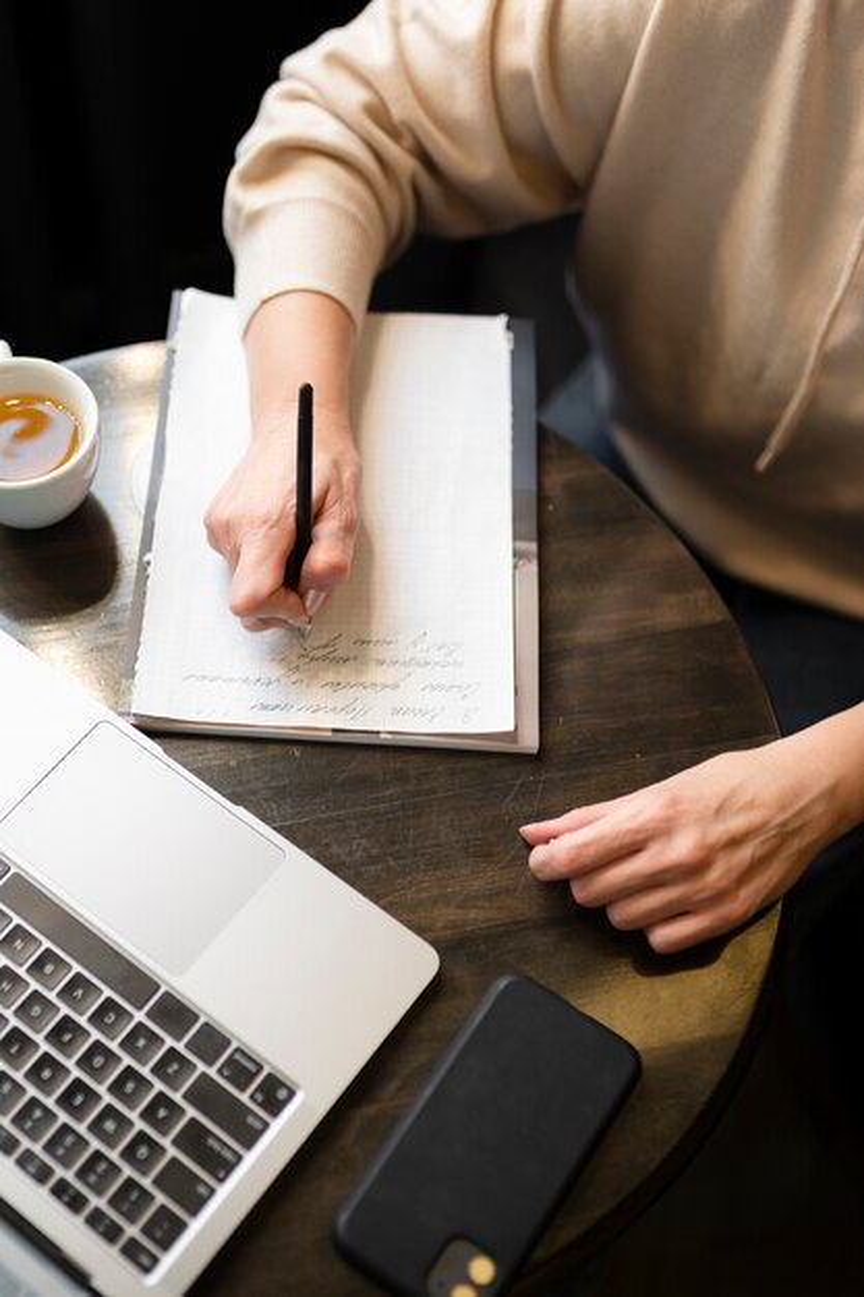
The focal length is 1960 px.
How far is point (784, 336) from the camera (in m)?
0.953
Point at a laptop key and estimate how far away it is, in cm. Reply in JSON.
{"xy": [226, 1111], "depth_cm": 77.1}
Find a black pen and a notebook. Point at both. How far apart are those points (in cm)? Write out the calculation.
Black pen: pixel (303, 487), depth ≈ 85.8 cm
Notebook: pixel (407, 566), depth ≈ 90.3 cm
Difference in the image plane ≈ 5.5 cm
Depth difference = 90.3 - 85.8 = 4.5 cm
Total distance = sqrt(difference in the image plane^2 + depth difference^2) = sqrt(5.5^2 + 4.5^2) = 7.1 cm
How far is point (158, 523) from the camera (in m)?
0.903
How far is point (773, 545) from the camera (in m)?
1.061
